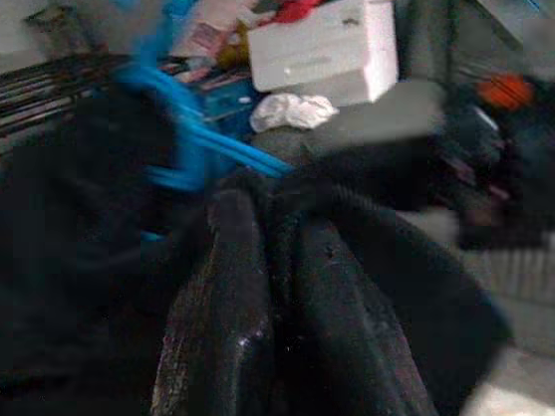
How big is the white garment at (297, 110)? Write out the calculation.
Actual size ≈ 23.5 cm
Opposite edges: (253, 113), (336, 109)
Size in the image = √((336 - 253)² + (113 - 109)²) = 83 px
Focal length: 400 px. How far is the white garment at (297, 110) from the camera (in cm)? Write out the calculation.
Distance = focal length · actual size / size in the image = 400 · 23.5 / 83 = 113.3 cm
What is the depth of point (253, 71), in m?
1.209
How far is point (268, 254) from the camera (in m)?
0.074
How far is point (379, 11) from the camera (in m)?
1.142
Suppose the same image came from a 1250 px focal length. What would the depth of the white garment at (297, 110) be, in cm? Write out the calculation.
Distance = focal length · actual size / size in the image = 1250 · 23.5 / 83 = 353.9 cm
